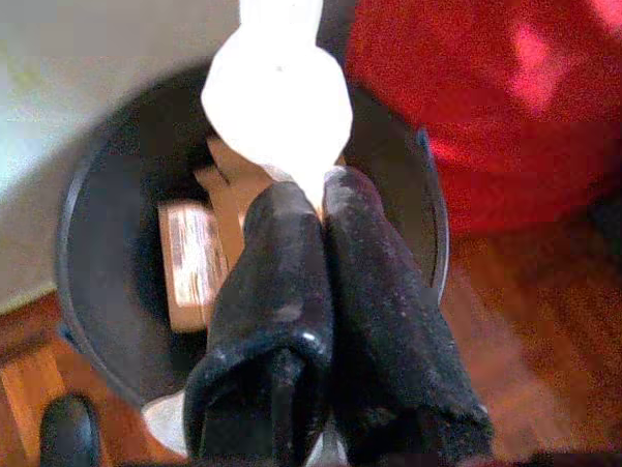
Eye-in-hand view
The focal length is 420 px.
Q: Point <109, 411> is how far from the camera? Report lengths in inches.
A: 22.1in
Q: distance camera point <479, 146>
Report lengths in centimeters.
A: 31.4cm
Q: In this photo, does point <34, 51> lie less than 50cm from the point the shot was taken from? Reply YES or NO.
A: YES
